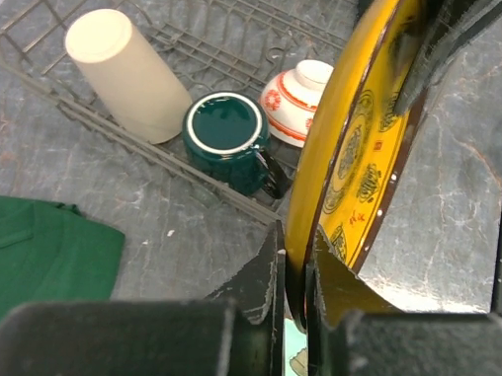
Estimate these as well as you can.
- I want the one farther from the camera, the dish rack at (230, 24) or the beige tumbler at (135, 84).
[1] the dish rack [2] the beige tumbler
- [1]
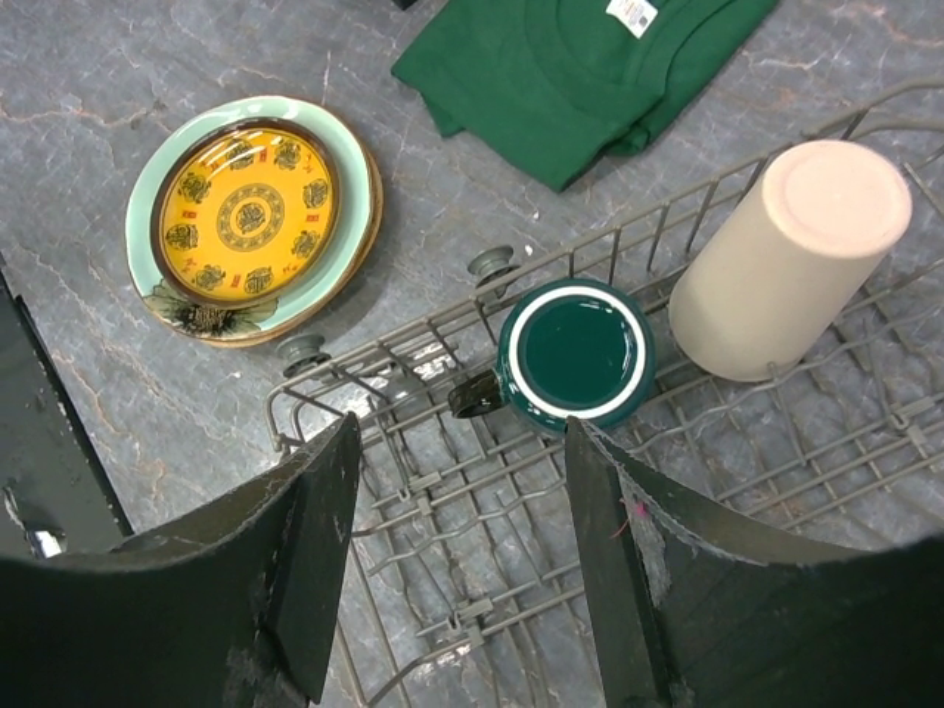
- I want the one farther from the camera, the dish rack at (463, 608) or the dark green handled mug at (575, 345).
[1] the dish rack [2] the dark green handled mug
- [1]
